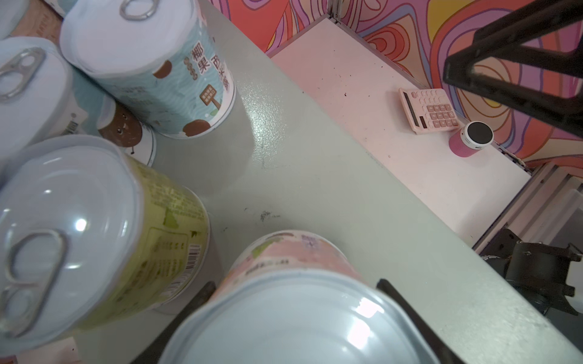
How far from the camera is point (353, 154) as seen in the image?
0.477 ft

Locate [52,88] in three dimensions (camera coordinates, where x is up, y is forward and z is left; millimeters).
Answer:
(41, 101, 119)

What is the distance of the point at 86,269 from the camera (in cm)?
7.4

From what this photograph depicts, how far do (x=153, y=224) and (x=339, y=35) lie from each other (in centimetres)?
74.9

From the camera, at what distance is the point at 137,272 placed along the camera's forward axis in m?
0.081

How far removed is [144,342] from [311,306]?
0.121 m

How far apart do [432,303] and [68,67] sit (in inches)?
8.99

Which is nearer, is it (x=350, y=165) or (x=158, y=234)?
(x=158, y=234)

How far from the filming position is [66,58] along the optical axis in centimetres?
10.5

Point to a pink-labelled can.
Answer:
(293, 255)

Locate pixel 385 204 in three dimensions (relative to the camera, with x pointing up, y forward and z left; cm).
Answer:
(-1.6, 13.4, -6.0)

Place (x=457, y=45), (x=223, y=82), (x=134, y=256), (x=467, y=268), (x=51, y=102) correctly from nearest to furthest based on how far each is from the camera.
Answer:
(x=134, y=256) → (x=51, y=102) → (x=467, y=268) → (x=223, y=82) → (x=457, y=45)

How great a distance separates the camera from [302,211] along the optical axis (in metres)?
0.136

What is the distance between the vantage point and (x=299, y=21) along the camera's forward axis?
2.199 ft

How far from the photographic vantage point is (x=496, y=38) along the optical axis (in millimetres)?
112

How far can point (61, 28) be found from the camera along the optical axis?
11.2 centimetres

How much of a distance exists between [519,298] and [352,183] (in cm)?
10.8

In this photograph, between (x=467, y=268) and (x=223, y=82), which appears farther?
(x=223, y=82)

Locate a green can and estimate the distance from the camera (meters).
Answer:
(158, 227), 0.092 meters
